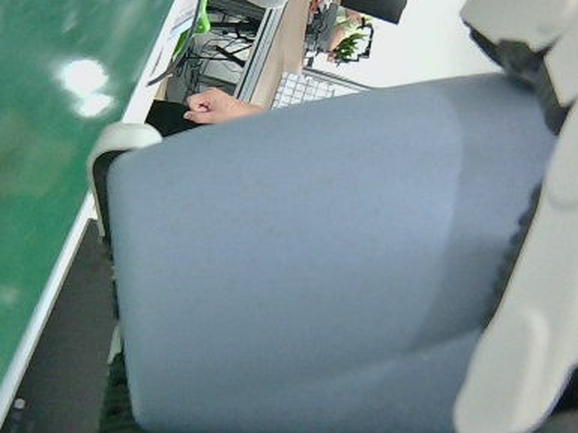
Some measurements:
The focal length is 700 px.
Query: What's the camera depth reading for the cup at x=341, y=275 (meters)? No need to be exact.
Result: 0.09m
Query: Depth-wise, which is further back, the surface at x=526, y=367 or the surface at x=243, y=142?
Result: The surface at x=243, y=142
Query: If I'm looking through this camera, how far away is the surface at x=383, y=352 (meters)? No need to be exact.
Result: 0.09m
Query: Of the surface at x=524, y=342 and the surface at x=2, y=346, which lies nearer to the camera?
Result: The surface at x=524, y=342
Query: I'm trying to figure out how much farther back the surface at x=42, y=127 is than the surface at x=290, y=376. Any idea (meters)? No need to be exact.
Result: 0.14m
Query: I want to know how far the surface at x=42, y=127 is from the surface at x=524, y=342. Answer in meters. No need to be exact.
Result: 0.20m
